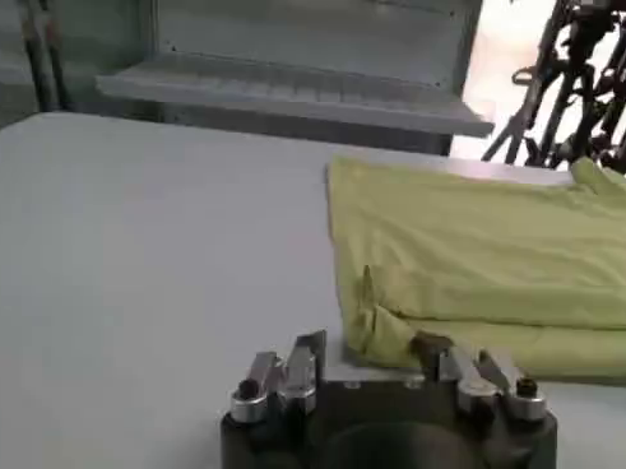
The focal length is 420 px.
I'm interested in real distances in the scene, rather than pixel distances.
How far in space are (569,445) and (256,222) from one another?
249 mm

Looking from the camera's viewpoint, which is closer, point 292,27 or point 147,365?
point 147,365

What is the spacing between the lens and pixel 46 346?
214 millimetres

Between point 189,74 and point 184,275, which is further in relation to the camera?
point 189,74

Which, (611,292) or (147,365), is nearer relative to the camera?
(147,365)

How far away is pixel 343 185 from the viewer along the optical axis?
41.5 cm

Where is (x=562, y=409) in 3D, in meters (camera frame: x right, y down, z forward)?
(0.127, 0.089, 0.202)

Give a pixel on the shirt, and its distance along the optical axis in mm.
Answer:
[539,255], 334 mm

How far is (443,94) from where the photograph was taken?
46.76 inches

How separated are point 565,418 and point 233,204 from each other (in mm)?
277

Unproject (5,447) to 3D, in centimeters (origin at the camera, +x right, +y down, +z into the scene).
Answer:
(-11.7, 8.2, 17.0)

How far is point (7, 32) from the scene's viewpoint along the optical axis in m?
1.176

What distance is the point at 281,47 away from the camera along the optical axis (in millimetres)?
1226

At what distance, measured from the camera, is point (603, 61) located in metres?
0.991

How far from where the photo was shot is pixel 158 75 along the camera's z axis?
101.9 cm

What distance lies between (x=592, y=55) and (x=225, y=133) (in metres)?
1.017

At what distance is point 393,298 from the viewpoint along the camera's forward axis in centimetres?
26.8

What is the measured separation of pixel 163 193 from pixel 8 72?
77.0cm
